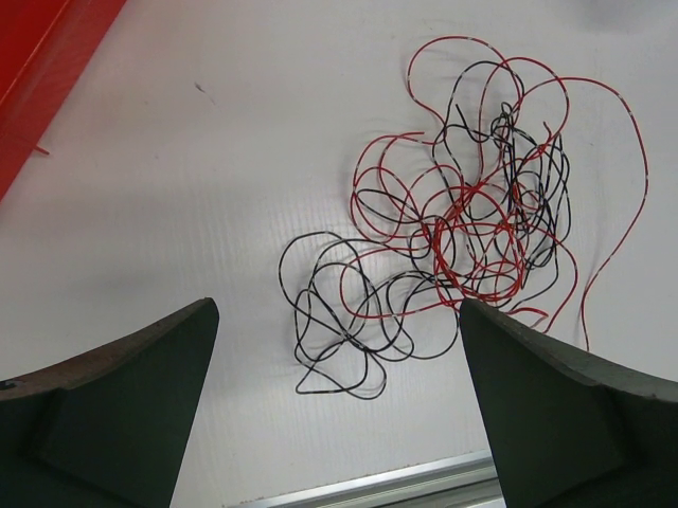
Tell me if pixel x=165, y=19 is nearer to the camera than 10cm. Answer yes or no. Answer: No
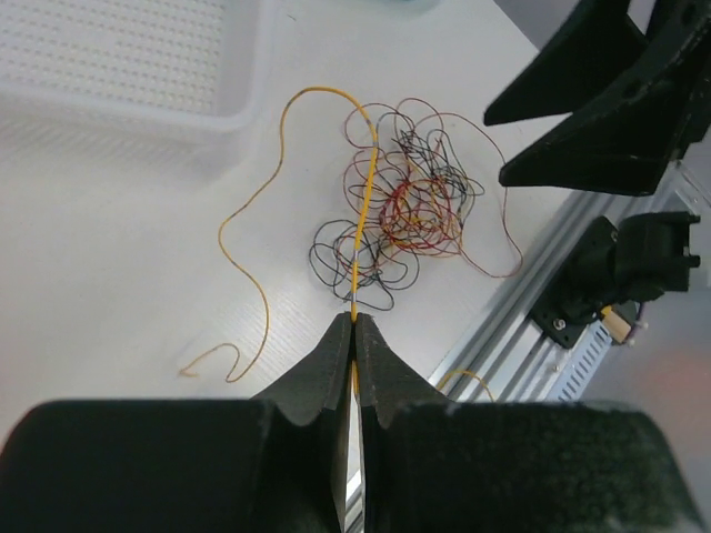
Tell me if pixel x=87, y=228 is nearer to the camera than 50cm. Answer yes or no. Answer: Yes
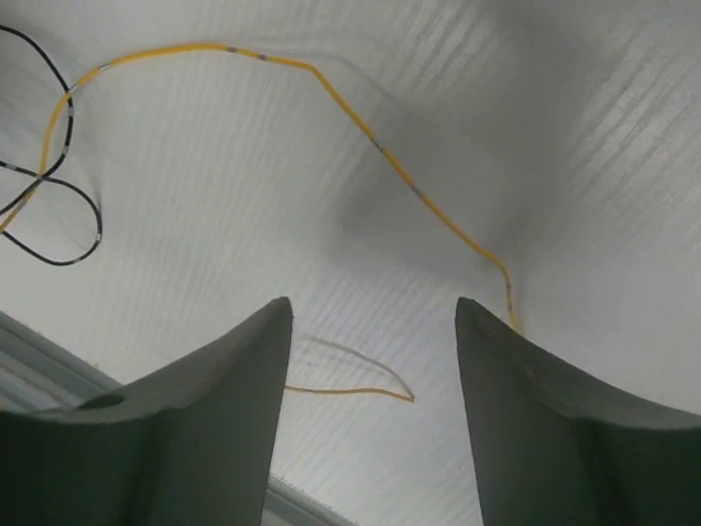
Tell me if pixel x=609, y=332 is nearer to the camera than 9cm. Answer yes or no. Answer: No
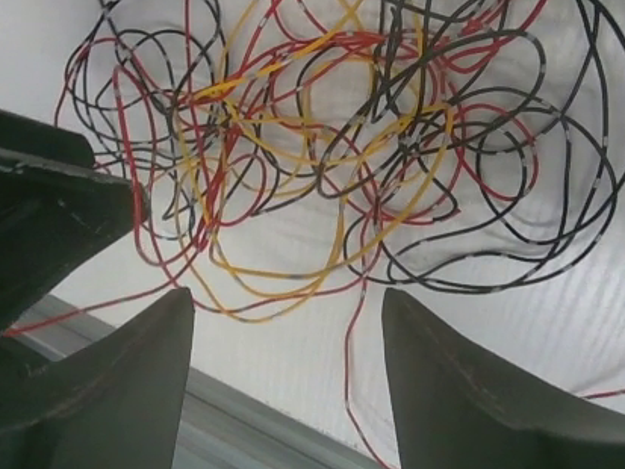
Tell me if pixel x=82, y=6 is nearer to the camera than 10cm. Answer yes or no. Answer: No
